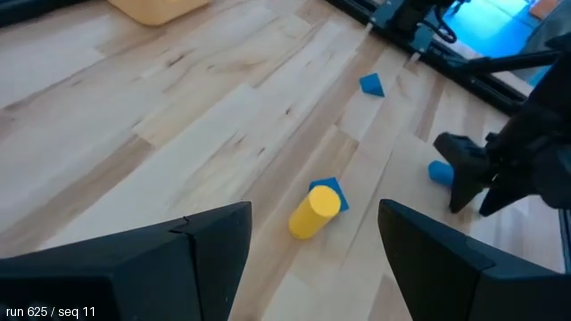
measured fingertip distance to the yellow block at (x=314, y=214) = 14 cm
